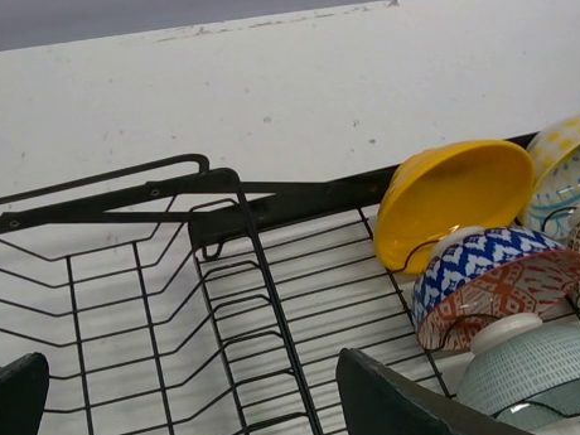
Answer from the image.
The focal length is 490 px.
Between the plain yellow bowl at (474, 183) and the teal bowl at (533, 373), my fingertips are closest to the teal bowl.
